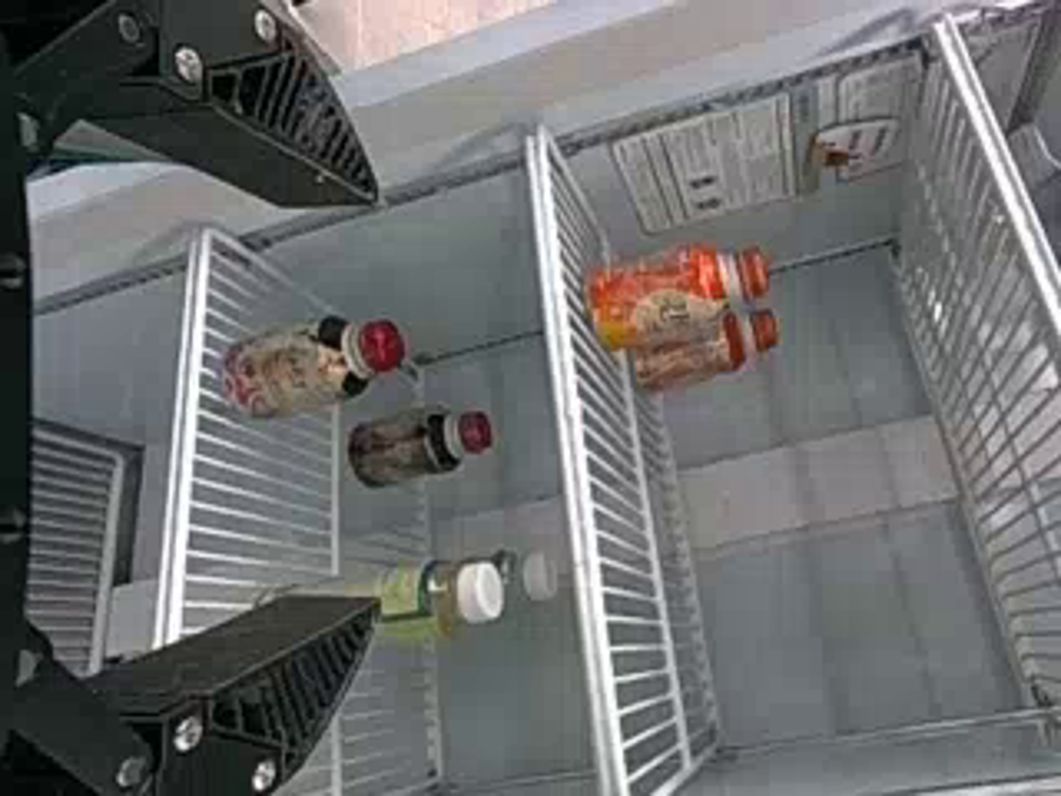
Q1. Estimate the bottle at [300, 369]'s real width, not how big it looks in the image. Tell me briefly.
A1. Around 6.2 centimetres, I'd say.

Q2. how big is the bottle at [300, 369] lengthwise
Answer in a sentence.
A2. I make the bottle at [300, 369] about 13.9 centimetres.

